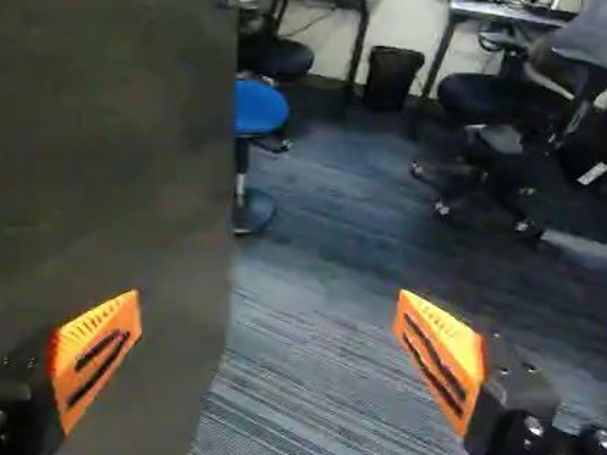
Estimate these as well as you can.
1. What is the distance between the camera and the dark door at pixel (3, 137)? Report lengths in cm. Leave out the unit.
18.2
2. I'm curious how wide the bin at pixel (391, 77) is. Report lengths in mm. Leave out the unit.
321
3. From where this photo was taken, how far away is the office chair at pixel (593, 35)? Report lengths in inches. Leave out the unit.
52.6
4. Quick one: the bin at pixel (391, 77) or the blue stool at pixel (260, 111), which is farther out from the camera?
bin
